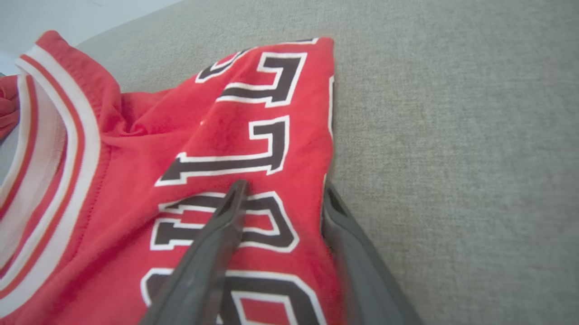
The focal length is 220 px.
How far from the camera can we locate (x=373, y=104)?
104 mm

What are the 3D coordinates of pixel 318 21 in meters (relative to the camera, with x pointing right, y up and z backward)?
(0.019, 0.093, -0.148)

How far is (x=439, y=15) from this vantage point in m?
0.121

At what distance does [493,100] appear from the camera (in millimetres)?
90

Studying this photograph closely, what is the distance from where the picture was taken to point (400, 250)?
7.7 cm

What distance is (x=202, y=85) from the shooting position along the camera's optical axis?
0.112m

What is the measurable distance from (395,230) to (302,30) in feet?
0.442

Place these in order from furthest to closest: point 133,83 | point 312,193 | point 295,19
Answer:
point 133,83
point 295,19
point 312,193

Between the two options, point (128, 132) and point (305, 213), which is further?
point (128, 132)

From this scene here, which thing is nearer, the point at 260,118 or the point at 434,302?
the point at 434,302

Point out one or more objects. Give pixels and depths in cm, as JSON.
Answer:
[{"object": "jersey", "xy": [225, 136], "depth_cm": 9.7}]

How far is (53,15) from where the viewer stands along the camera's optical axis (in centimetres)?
52.0

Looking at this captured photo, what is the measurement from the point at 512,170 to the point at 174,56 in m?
0.222

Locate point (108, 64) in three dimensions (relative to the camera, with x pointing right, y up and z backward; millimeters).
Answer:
(-185, 97, -220)

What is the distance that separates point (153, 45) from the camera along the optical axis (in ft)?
0.679

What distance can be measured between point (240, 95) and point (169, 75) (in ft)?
0.334

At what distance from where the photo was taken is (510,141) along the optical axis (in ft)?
0.266

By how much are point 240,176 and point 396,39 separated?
0.362ft
